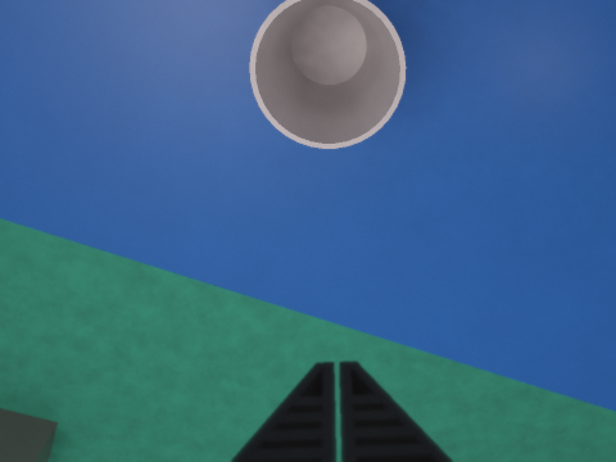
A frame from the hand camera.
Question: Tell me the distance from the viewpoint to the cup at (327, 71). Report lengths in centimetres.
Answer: 38.0 centimetres.

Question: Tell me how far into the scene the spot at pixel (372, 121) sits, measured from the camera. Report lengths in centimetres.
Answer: 30.6 centimetres.

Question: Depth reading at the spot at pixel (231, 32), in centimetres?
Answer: 37.5 centimetres.

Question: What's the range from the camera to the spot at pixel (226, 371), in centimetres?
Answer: 163.5 centimetres.

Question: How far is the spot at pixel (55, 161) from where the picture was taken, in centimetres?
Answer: 42.4 centimetres.

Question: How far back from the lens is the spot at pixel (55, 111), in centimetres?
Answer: 40.6 centimetres.

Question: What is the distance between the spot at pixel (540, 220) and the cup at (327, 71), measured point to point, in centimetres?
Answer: 21.1 centimetres.

